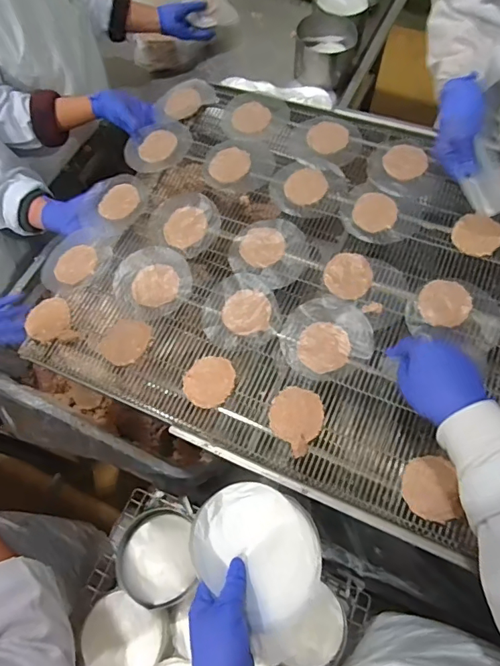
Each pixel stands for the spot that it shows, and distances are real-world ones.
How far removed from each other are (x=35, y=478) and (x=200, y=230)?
1.10 m

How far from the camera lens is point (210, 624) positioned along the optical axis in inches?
17.82

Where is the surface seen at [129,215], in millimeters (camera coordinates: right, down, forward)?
(-204, -199, 778)

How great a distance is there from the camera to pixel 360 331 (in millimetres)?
630

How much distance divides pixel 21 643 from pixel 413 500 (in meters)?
0.47

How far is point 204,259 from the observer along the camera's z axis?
721 millimetres

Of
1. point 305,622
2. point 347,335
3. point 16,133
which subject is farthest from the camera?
point 16,133

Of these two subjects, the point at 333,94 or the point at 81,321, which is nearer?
the point at 81,321

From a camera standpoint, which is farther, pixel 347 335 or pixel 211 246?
pixel 211 246

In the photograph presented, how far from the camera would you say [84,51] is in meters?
0.97

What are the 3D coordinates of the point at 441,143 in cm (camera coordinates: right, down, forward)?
(29.3, -29.1, 70.3)

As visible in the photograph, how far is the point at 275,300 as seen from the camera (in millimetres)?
675

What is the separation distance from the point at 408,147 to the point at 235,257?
1.170 ft

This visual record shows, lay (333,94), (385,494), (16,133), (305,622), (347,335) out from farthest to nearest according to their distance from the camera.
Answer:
(333,94) > (16,133) > (305,622) > (347,335) > (385,494)

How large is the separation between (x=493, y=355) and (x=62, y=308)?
0.63 m

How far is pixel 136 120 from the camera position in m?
0.84

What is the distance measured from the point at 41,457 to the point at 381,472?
1.24m

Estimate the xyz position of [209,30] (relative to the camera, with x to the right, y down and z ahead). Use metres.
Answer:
(-0.108, -0.809, 1.227)

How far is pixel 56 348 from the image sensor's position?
685 millimetres

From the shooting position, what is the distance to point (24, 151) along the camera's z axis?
0.95 meters

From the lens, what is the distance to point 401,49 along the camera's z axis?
6.495 ft

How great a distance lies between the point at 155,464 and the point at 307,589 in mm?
392

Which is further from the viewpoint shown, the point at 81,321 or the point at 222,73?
the point at 222,73
